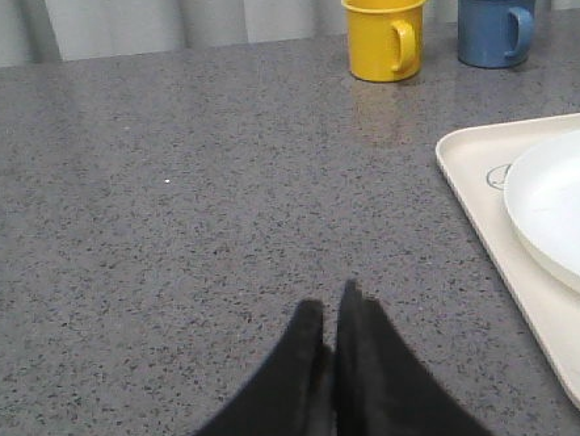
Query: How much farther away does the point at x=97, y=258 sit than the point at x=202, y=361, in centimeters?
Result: 8.0
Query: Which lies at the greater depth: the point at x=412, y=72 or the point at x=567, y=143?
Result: point at x=412, y=72
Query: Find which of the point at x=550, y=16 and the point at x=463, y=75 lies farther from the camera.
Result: point at x=550, y=16
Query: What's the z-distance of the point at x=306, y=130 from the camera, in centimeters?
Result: 51.1
